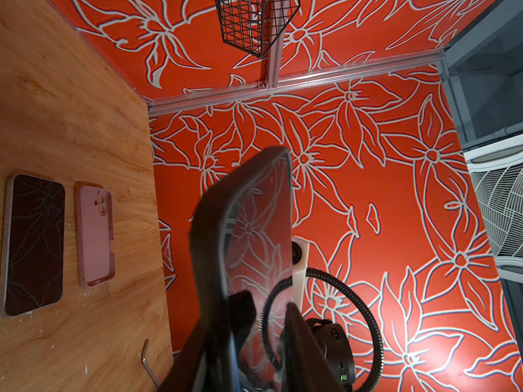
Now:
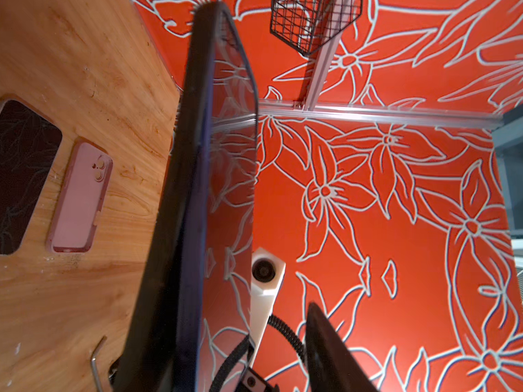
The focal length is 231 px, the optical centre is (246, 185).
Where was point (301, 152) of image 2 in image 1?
[274, 128]
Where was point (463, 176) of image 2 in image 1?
[419, 112]
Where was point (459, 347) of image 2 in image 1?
[436, 256]
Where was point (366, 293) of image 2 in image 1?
[356, 236]
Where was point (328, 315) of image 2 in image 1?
[328, 265]
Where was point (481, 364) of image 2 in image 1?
[454, 264]
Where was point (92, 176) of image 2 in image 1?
[97, 212]
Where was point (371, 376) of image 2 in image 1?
[372, 301]
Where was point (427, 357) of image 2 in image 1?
[412, 272]
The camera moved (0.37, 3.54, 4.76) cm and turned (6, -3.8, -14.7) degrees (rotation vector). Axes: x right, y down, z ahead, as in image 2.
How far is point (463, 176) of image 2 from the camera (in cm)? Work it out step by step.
Same point in image 1: (419, 112)
Lens distortion: small, but non-square pixels can throw off triangulation
Estimated depth ≈ 65.0 cm
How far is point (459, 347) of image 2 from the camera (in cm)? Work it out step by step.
Same point in image 1: (436, 256)
Lens distortion: small, but non-square pixels can throw off triangulation
Estimated depth ≈ 55.3 cm
